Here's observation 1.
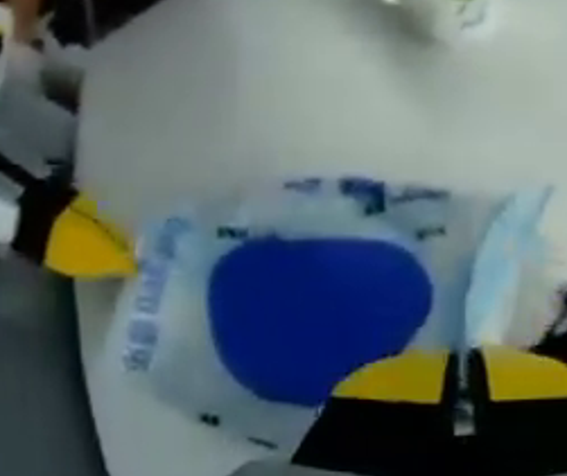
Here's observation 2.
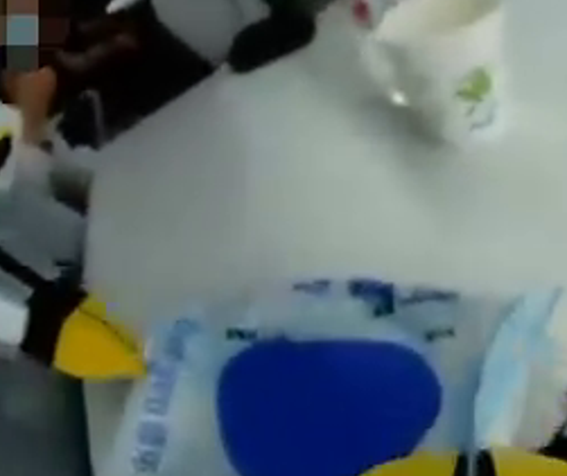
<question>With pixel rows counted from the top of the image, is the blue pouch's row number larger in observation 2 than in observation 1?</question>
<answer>Yes</answer>
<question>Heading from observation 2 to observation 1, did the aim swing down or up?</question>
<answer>Down</answer>
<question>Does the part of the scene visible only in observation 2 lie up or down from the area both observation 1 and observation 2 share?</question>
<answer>Up</answer>
